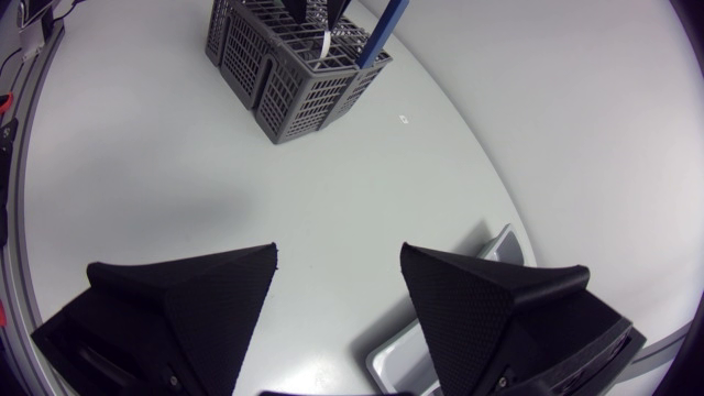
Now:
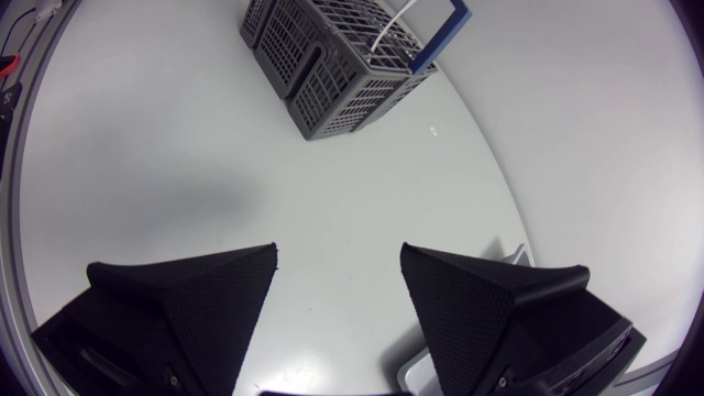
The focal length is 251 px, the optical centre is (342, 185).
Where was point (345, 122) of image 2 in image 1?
[308, 123]
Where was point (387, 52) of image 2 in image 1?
[334, 52]
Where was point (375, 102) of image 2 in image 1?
[332, 100]
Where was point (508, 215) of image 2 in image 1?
[496, 196]
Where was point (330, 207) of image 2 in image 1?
[296, 203]
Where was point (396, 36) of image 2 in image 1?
[346, 36]
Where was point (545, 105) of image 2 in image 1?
[523, 82]
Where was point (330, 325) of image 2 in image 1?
[302, 311]
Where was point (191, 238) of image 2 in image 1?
[174, 239]
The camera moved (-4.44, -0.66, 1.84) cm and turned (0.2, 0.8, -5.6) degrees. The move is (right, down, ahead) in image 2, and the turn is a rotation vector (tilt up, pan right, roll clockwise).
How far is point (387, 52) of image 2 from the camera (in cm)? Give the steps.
In image 1: (334, 52)
Lens distortion: too large to triangulate
Estimated depth: about 22.0 cm
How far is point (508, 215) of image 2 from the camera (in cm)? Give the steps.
In image 1: (496, 196)
Lens distortion: too large to triangulate
Estimated depth: about 50.5 cm
